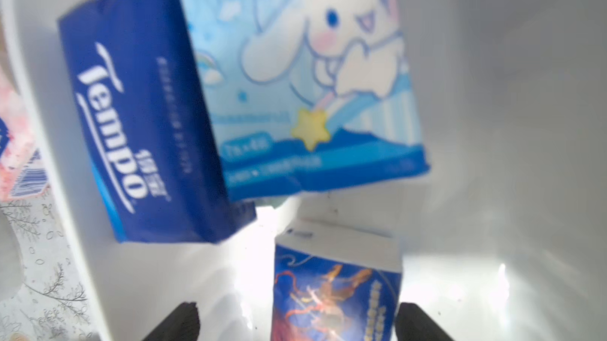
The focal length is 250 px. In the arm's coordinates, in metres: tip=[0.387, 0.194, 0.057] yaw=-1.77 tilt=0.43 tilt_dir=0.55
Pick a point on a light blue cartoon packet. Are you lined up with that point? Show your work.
Light blue cartoon packet: pixel (311, 76)
Spot straight below the gripper: (302, 308)
Gap right in the picture ≈ 0.011 m
Gap up in the picture ≈ 0.076 m
Picture right, in the arm's axes = (cos(yaw), sin(yaw)) = (cos(-1.77), sin(-1.77)) = (-0.198, -0.980)
Picture up, in the arm's axes = (-sin(yaw), cos(yaw)) = (0.980, -0.198)
Move = gap right × picture right + gap up × picture up = 0.011 × (-0.198, -0.980) + 0.076 × (0.980, -0.198) = (0.072, -0.026) m
Target = tip + move = (0.387, 0.194) + (0.072, -0.026) = (0.459, 0.168) m
Distance to move = √(0.072² + (-0.026)²) = 0.077 m
Lined up (within 0.02 m)? 0.077 ≥ 0.02, so no
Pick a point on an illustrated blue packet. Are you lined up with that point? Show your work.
Illustrated blue packet: pixel (330, 319)
Spot straight below the gripper: (302, 308)
Gap right in the picture ≈ 0.012 m
Gap up in the picture ≈ -0.002 m
Picture right, in the arm's axes = (cos(yaw), sin(yaw)) = (cos(-1.77), sin(-1.77)) = (-0.198, -0.980)
Picture up, in the arm's axes = (-sin(yaw), cos(yaw)) = (0.980, -0.198)
Move = gap right × picture right + gap up × picture up = 0.012 × (-0.198, -0.980) + (-0.002) × (0.980, -0.198) = (-0.004, -0.011) m
Target = tip + move = (0.387, 0.194) + (-0.004, -0.011) = (0.383, 0.183) m
Distance to move = √((-0.004)² + (-0.011)²) = 0.012 m
Lined up (within 0.02 m)? 0.012 < 0.02, so yes
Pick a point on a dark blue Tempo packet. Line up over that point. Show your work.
Dark blue Tempo packet: pixel (147, 112)
Spot straight below the gripper: (302, 308)
Gap right in the picture ≈ -0.036 m
Gap up in the picture ≈ 0.069 m
Picture right, in the arm's axes = (cos(yaw), sin(yaw)) = (cos(-1.77), sin(-1.77)) = (-0.198, -0.980)
Picture up, in the arm's axes = (-sin(yaw), cos(yaw)) = (0.980, -0.198)
Move = gap right × picture right + gap up × picture up = -0.036 × (-0.198, -0.980) + 0.069 × (0.980, -0.198) = (0.075, 0.022) m
Target = tip + move = (0.387, 0.194) + (0.075, 0.022) = (0.462, 0.216) m
Distance to move = √(0.075² + 0.022²) = 0.078 m
Lined up before moving (within 0.02 m)? 0.078 ≥ 0.02, so no
